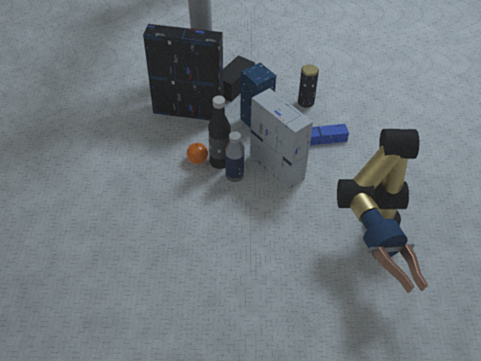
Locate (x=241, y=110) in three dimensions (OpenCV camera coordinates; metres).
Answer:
(0.003, -0.210, 1.786)

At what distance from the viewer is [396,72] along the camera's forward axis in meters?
1.98

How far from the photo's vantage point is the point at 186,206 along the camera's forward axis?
1596 millimetres

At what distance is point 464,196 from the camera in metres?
1.63

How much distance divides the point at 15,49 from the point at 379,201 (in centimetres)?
134.4

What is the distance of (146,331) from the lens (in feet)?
4.45

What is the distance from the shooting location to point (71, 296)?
1.41 meters

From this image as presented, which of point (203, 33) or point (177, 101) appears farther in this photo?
point (177, 101)

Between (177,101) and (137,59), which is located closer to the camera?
(177,101)

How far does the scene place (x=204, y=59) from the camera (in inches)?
64.63

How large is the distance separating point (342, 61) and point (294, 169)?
0.60 metres

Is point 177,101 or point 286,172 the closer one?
point 286,172

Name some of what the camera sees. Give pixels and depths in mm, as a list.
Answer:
- bottle (234, 158): 1581 mm

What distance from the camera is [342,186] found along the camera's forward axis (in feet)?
4.56

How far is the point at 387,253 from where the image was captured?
4.188 ft

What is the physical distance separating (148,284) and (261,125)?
1.657 ft

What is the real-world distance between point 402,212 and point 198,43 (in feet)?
2.33

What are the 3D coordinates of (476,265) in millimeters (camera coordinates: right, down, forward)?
(587, 210, 1486)
